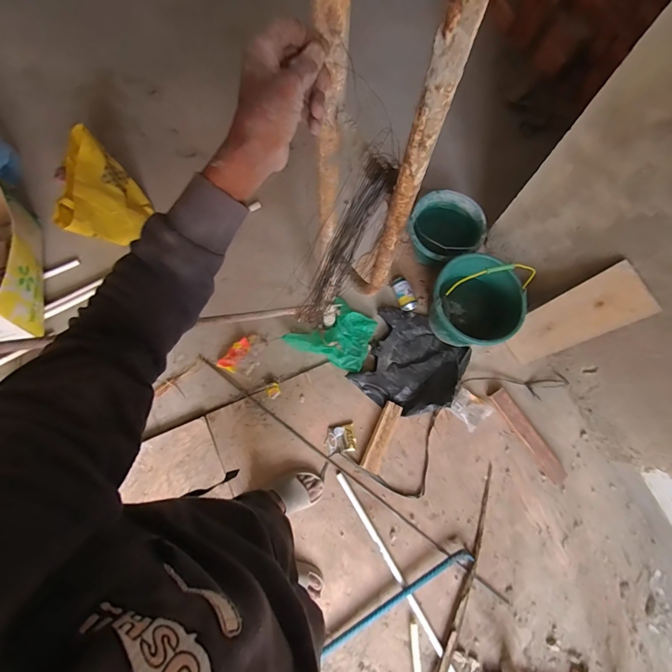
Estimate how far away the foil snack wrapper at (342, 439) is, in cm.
126.3
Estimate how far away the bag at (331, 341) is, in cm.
133.0
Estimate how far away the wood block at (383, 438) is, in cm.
124.7
